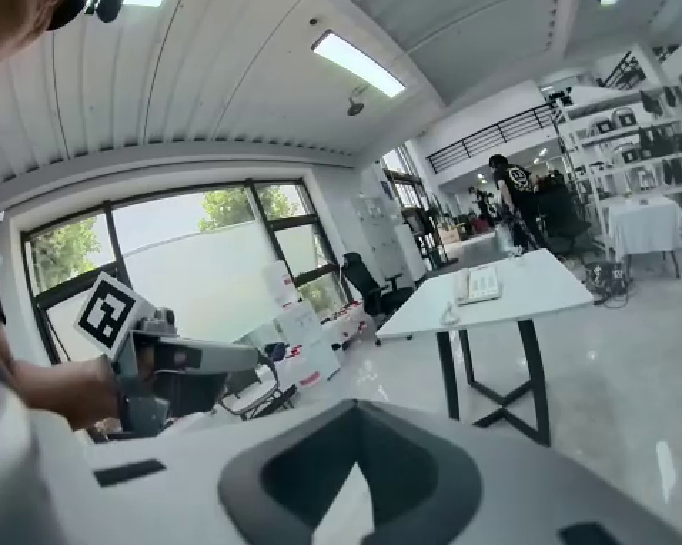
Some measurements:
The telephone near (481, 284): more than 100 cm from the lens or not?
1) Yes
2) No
2
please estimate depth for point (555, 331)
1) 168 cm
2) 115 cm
2
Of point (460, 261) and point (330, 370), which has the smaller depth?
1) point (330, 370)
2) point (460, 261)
1
